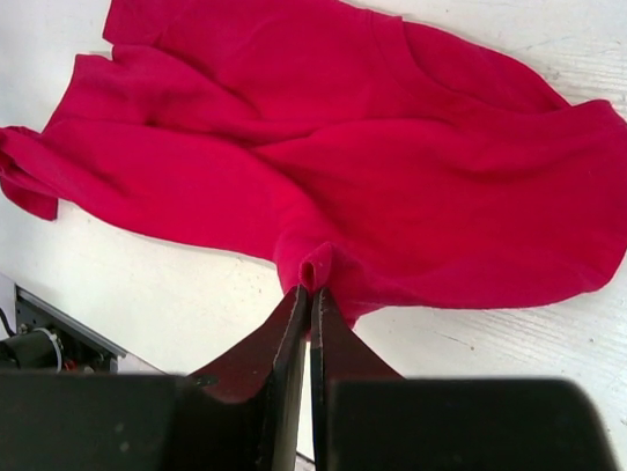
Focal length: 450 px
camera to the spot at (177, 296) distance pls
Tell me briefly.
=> Roughly 0.460 meters.
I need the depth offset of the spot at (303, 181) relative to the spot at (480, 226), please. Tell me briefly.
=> 0.059 meters, approximately.
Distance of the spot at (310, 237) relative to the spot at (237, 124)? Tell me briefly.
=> My estimate is 0.114 meters.
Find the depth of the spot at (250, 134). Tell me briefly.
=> The camera is 0.358 meters from the spot at (250, 134).
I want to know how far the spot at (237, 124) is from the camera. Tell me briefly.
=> Looks like 0.362 meters.
